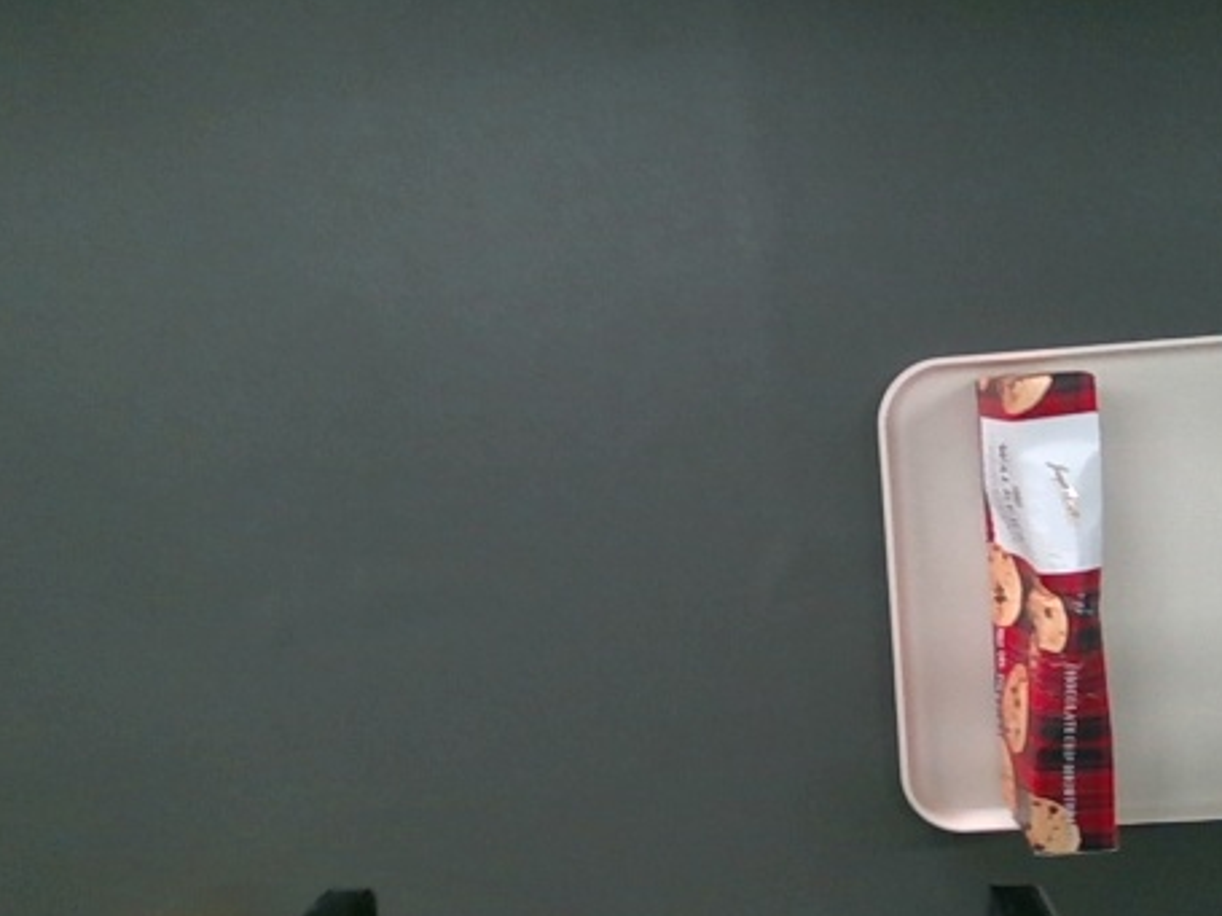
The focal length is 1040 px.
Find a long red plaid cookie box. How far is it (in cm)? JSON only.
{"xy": [1040, 423], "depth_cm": 46.6}
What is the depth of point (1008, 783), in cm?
56.0
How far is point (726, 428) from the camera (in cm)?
56.4
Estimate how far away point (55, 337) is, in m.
0.590
